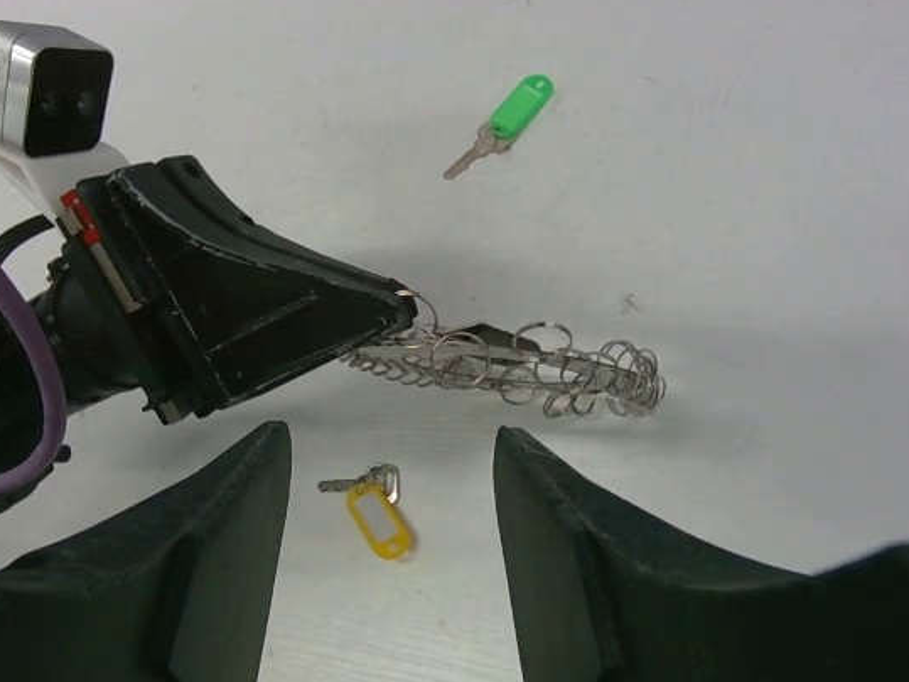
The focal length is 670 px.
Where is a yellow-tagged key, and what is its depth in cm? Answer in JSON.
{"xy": [376, 517], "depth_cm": 37.9}
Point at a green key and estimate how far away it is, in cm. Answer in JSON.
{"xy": [533, 92], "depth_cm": 41.6}
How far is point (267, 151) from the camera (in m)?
0.490
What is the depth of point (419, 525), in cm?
38.0
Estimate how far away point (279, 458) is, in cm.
13.7
